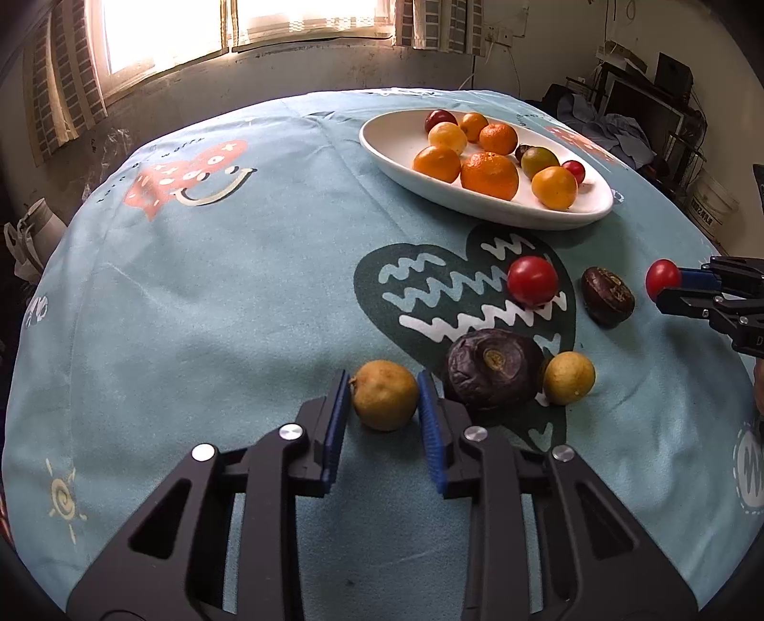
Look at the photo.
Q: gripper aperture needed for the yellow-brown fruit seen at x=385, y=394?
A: 2.6 centimeters
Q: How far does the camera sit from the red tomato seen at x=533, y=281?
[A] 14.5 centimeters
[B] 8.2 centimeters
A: [A]
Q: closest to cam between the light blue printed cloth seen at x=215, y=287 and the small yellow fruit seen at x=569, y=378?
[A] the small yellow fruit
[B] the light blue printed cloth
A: [A]
